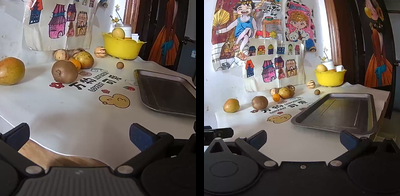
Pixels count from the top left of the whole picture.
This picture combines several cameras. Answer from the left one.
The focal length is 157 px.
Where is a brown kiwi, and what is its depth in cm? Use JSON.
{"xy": [64, 71], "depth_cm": 31.3}
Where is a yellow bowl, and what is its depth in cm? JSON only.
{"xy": [121, 49], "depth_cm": 64.3}
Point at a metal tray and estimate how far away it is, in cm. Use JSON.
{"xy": [171, 94], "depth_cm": 36.9}
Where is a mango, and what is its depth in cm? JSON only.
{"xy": [7, 71], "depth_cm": 26.1}
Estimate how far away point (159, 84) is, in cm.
43.9
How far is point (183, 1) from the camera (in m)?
1.112
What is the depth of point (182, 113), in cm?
25.4
